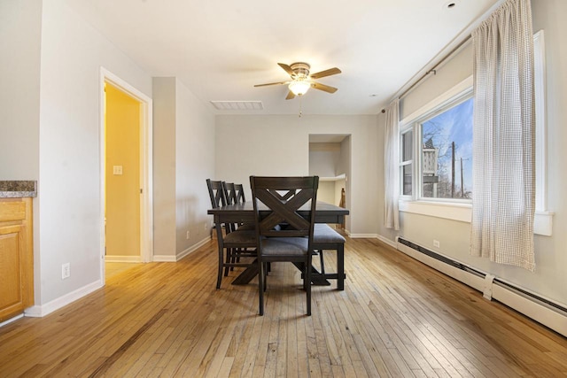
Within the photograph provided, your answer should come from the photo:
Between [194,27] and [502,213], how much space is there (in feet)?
9.76

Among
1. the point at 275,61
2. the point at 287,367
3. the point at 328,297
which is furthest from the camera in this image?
the point at 275,61

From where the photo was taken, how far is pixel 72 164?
2.16 meters

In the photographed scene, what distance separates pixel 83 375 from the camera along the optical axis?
1273 millimetres

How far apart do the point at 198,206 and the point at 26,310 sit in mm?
2502

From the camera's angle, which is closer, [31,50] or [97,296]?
[31,50]

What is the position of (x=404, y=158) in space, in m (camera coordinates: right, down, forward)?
(1.99, -0.51, 4.35)

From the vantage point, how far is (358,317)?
188 cm

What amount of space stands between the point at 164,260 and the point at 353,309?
97.7 inches

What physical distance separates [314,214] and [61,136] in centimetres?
205

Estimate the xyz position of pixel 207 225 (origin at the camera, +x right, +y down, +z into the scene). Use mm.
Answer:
(-1357, 651, 4738)

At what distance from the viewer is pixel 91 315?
191 centimetres

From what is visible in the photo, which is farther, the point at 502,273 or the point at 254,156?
the point at 254,156

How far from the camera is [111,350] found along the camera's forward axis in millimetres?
1483

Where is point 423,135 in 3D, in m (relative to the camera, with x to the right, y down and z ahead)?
(1.97, -0.76, 3.71)

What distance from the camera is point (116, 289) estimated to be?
2.43m

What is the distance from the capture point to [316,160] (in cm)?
696

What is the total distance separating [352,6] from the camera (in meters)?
2.13

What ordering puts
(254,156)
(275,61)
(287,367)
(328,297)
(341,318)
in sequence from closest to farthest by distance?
(287,367)
(341,318)
(328,297)
(275,61)
(254,156)

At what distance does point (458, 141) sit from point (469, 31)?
3.48ft

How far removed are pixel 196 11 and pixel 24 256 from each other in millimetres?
2232

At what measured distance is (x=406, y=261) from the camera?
342 cm

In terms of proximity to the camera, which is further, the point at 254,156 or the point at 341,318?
the point at 254,156
